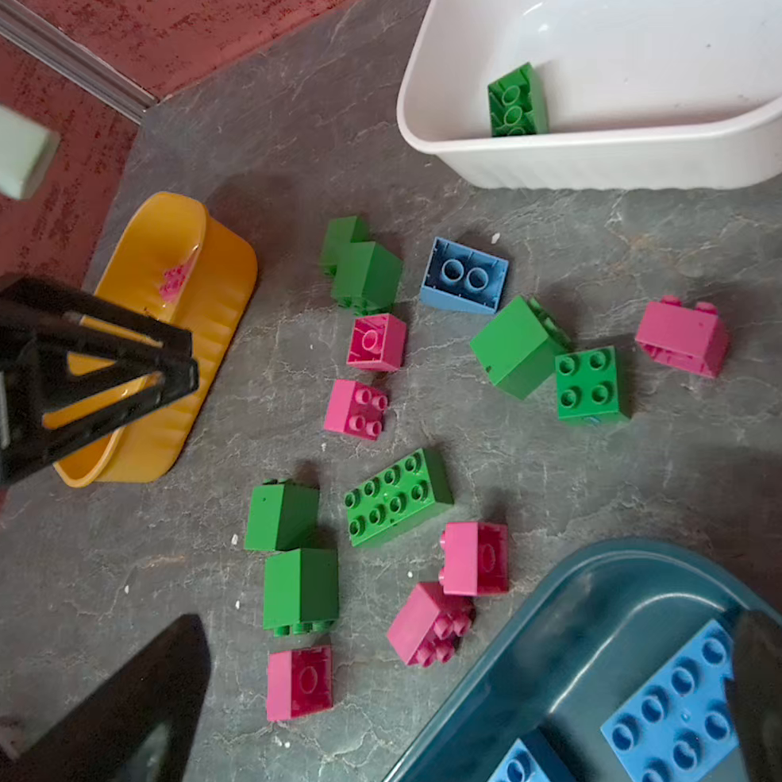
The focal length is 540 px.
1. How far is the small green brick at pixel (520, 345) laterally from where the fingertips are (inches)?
right by 1.3 inches
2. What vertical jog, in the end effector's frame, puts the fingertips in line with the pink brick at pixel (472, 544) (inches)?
down by 4.4 inches
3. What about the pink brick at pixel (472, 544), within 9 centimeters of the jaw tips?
no
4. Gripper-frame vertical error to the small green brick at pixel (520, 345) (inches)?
down by 1.6 inches
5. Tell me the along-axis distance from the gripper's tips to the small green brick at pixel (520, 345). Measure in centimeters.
around 18.7 centimeters
